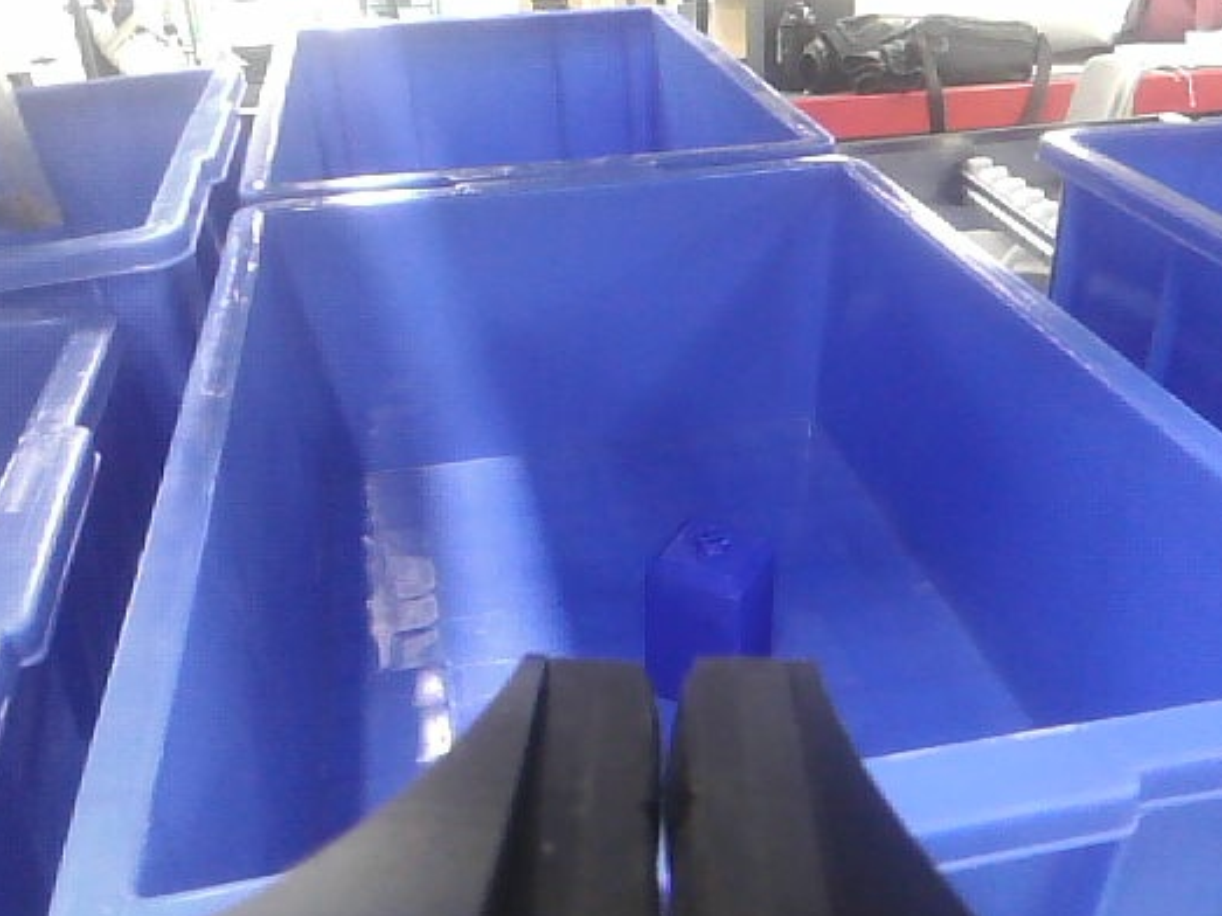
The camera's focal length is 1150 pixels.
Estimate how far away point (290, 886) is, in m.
0.077
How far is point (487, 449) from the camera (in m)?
0.709
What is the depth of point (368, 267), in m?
0.641
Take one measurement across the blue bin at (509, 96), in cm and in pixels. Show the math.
Real size: about 34.6 cm
Edge pixels: (259, 117), (755, 77)
Size in the image = sqrt((755 - 259)^2 + (117 - 77)^2) = 498 px
